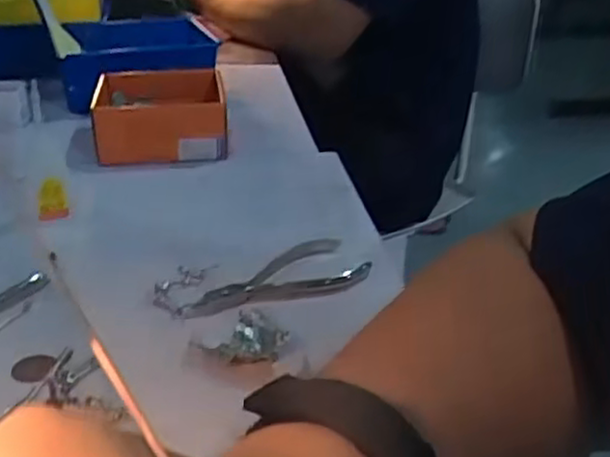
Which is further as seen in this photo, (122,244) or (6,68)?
(6,68)

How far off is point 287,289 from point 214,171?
234 millimetres

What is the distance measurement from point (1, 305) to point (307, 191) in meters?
0.273

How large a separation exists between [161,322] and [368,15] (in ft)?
2.532

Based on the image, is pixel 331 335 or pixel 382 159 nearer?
pixel 331 335

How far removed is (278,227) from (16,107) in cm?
37.4

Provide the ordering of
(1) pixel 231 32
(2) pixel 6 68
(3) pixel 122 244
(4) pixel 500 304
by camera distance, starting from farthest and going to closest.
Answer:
(1) pixel 231 32, (2) pixel 6 68, (3) pixel 122 244, (4) pixel 500 304

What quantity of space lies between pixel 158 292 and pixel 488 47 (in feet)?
3.506

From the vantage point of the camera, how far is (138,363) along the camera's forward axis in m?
0.401

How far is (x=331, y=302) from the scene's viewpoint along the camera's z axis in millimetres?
467

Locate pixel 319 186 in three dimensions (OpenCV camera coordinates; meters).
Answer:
(0.013, -0.037, 0.638)

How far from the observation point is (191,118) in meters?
0.658

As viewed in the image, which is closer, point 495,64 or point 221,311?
point 221,311

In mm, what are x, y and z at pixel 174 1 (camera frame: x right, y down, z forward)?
(-200, -348, 1112)

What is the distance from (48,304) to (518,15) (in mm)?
1154

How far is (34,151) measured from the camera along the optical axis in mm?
671

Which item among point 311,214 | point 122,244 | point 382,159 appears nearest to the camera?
point 122,244

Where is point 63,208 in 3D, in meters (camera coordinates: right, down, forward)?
(-0.181, -0.015, 0.544)

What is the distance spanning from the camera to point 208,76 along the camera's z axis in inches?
29.84

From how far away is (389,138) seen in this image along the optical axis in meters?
1.335

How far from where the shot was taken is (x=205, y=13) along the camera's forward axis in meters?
1.154

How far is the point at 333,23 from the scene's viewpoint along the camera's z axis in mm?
1073

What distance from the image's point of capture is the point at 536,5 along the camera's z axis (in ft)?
4.481
